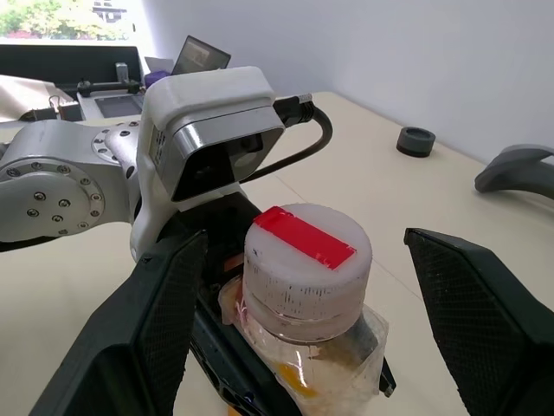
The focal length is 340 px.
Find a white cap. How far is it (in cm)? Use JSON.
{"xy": [305, 301], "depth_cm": 9.6}
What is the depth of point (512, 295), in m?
0.07
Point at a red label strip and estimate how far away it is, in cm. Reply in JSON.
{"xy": [287, 227], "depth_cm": 11.1}
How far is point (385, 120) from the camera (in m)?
0.75
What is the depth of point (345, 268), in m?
0.10
